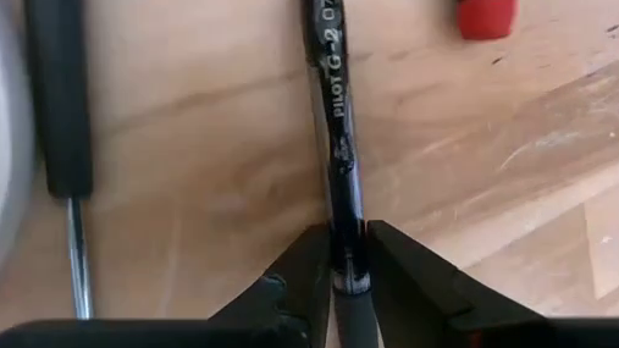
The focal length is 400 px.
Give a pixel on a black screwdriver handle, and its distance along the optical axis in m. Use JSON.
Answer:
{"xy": [54, 68], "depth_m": 0.071}

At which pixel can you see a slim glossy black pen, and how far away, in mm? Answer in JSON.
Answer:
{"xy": [332, 105], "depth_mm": 85}

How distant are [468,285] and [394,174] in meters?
0.037

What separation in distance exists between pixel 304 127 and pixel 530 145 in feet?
0.215

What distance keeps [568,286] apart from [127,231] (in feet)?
0.427

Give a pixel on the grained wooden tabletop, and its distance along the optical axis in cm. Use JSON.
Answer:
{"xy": [548, 166], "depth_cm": 11.3}

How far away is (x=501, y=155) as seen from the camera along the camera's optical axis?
0.350 ft

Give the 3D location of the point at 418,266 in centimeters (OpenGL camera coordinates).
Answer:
(2.0, -1.7, -7.5)

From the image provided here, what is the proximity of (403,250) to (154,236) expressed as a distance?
52 millimetres

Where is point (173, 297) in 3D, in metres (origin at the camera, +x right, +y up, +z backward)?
(-0.030, -0.027, -0.088)

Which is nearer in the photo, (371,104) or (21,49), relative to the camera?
(21,49)

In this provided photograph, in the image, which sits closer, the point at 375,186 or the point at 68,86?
the point at 68,86

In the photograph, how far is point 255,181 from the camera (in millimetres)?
88

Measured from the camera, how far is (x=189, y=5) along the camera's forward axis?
77mm

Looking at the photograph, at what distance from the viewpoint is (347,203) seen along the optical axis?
89mm

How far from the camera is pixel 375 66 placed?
9.3 cm

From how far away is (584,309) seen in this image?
0.437ft

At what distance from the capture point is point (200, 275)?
0.291ft

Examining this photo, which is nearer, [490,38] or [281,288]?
[281,288]

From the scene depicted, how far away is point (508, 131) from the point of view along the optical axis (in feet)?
0.348
